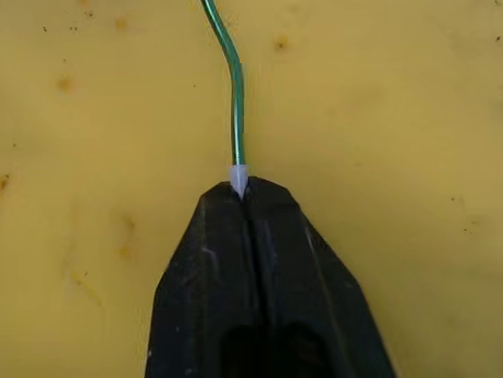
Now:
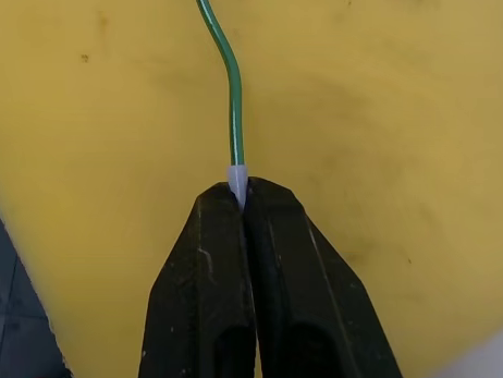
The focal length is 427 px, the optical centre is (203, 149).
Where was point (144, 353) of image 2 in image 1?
on the gripper
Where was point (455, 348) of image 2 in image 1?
out of view
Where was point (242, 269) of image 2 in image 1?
on the gripper
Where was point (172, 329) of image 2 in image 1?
on the gripper
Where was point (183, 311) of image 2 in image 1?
on the gripper
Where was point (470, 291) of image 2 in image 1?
out of view
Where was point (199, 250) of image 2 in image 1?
on the gripper
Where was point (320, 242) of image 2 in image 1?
on the gripper
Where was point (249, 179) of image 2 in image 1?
on the gripper
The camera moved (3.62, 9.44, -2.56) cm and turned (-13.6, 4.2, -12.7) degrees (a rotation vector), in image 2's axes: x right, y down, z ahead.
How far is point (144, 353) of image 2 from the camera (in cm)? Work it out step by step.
Match in image 1: it moves with the camera, so can't triangulate
Depth by eye ≈ 6.0 cm
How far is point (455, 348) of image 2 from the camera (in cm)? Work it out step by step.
Match in image 1: out of view, so can't triangulate
Depth by eye ≈ 10.8 cm
